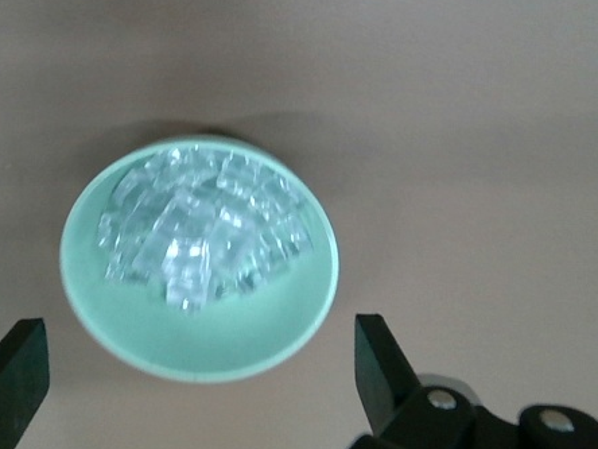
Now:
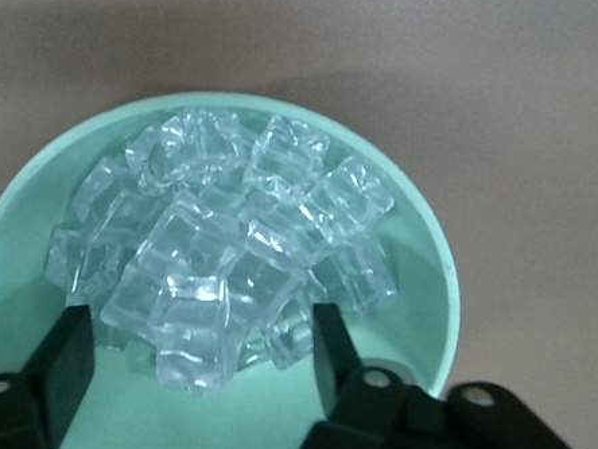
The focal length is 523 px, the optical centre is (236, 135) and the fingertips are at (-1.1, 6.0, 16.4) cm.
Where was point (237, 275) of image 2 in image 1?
[214, 240]
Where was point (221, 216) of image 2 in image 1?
[204, 204]
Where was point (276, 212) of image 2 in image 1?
[238, 201]
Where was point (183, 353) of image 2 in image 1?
[182, 286]
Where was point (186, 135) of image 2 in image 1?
[182, 158]
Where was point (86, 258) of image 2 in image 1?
[123, 230]
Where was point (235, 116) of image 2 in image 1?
[210, 148]
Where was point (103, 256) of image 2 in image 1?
[133, 228]
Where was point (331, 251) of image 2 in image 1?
[271, 225]
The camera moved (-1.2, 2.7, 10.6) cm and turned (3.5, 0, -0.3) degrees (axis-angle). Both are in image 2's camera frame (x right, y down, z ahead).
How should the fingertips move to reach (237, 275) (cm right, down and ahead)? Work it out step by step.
Same point in image 1: (214, 240)
Lens distortion: small, but the point shifts too little to triangulate reliably
Depth by eye: about 17.4 cm
Right of the camera = (x - centre x) * depth / focal length = (237 - 236) * 17.4 / 523 = 0.0 cm
Down from the camera = (y - centre y) * depth / focal length = (275 - 135) * 17.4 / 523 = 4.7 cm
Offset = (right, down, depth) - fingertips = (0.0, 4.7, 17.4) - (-1.1, 6.0, 16.4) = (1.1, -1.3, 1.0) cm
Between the fingers? maybe
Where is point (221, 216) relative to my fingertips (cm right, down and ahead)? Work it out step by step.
Same point in image 1: (204, 204)
Lens distortion: small
Corrected for the turn = (204, 204) rotated by (-3.5, 0, 0.3) degrees = (203, 237)
Parallax in y = 237 - 216 = 21 px
Pixels from centre = 237 - 135 = 102 px
Depth = (focal length * move down - pixels from centre * move ahead) / parallax = (523 * 2.7 - 102 * 10.6) / 21 = (1412.1 - 1081.2) / 21 = 330.9 / 21 = 15.8 cm
Right of the camera = (x - centre x) * depth / focal length = (221 - 236) * 15.8 / 523 = -0.5 cm
Down from the camera = (y - centre y) * depth / focal length = (216 - 135) * 15.8 / 523 = 2.4 cm
Offset = (right, down, depth) - fingertips = (-0.5, 2.4, 15.8) - (-1.1, 6.0, 16.4) = (0.6, -3.6, -0.6) cm
Between the fingers? no
